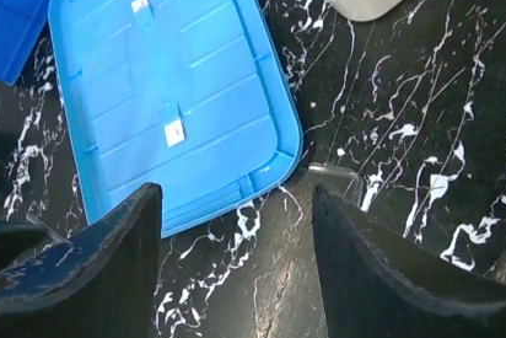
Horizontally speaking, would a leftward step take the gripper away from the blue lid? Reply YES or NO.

NO

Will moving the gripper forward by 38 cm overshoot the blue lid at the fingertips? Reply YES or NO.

YES

